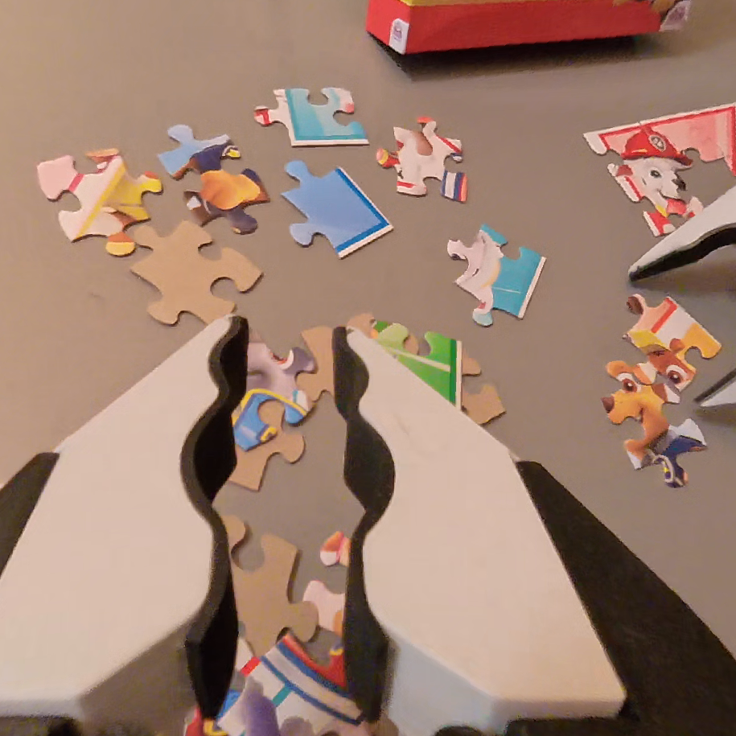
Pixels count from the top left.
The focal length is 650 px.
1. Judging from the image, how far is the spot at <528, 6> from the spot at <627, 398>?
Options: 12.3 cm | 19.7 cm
19.7 cm
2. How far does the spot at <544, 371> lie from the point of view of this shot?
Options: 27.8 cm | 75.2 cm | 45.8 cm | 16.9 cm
27.8 cm
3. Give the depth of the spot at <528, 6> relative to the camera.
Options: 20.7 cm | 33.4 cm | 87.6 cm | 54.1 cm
33.4 cm
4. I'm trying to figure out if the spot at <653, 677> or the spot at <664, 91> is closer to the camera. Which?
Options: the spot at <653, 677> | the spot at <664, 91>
the spot at <653, 677>
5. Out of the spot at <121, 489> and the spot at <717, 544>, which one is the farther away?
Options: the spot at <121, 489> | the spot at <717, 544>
the spot at <717, 544>
